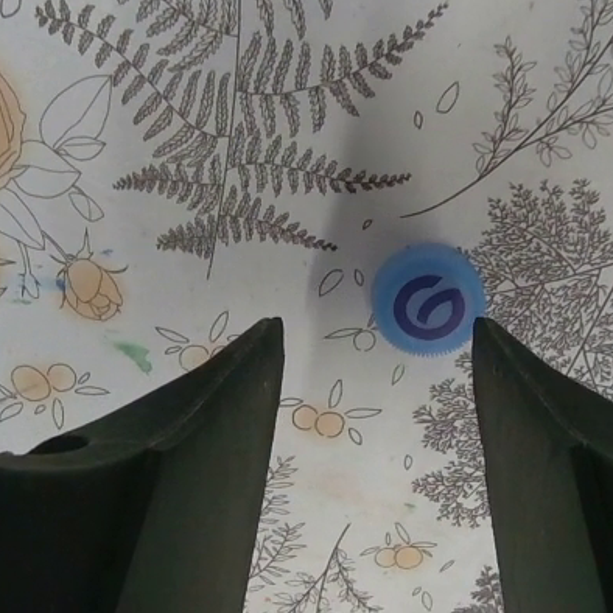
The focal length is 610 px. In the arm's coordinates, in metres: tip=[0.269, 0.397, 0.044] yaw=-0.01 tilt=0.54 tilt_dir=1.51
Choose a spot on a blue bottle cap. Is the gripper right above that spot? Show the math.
Blue bottle cap: at (428, 296)
Going straight down, the gripper lands at: (374, 291)
Gap right in the image: about 0.015 m
Gap up in the image: about -0.001 m
Image right, in the arm's axes = (cos(yaw), sin(yaw)) = (cos(-0.01), sin(-0.01)) = (1.000, -0.010)
Image up, in the arm's axes = (-sin(yaw), cos(yaw)) = (0.010, 1.000)
Move = gap right * image right + gap up * image up = 0.015 * (1.000, -0.010) + (-0.001) * (0.010, 1.000) = (0.015, -0.001) m
Target = tip + move = (0.269, 0.397) + (0.015, -0.001) = (0.284, 0.396) m
Length of the move = sqrt(0.015^2 + (-0.001)^2) = 0.015 m
Lined up (within 0.02 m)? 0.015 < 0.02, so yes
